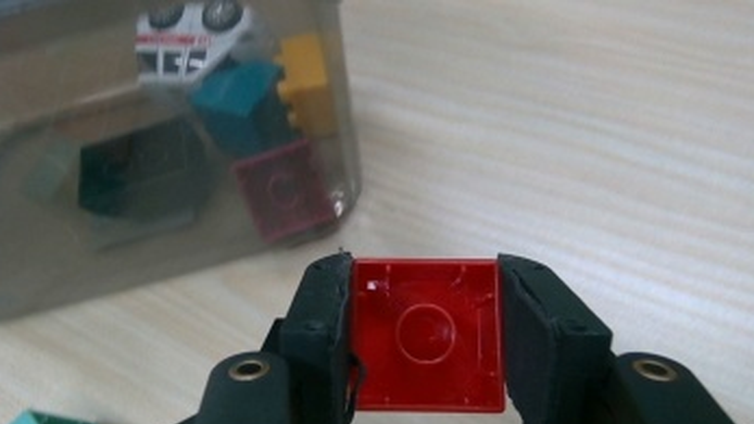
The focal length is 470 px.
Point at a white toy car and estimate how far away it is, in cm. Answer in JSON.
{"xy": [190, 35], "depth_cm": 20.4}
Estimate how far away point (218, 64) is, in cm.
20.2
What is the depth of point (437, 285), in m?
0.105
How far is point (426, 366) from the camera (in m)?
0.100
